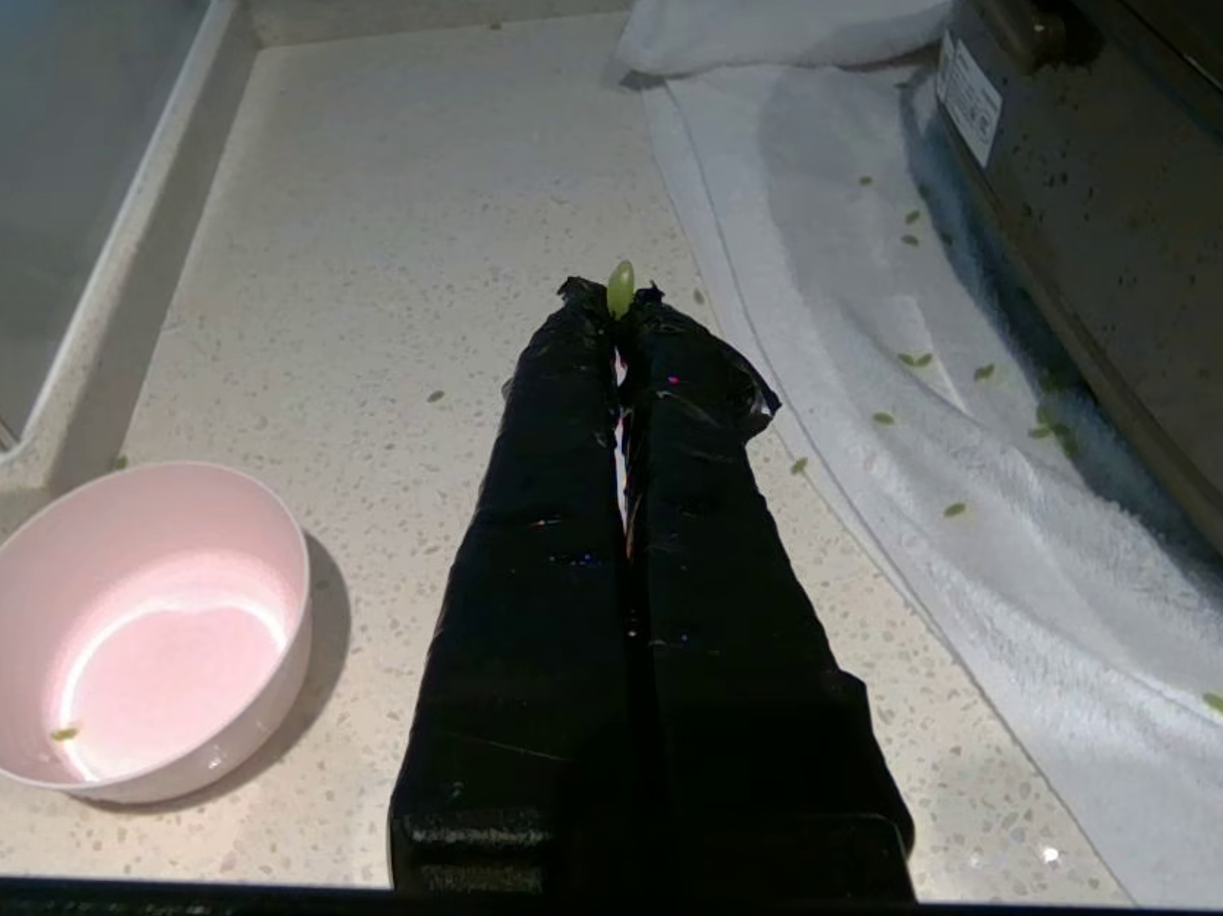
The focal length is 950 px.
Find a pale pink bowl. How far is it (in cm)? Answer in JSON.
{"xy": [134, 639], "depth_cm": 34.9}
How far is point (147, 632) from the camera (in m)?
0.350
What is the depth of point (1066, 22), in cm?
30.0
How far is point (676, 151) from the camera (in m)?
0.508
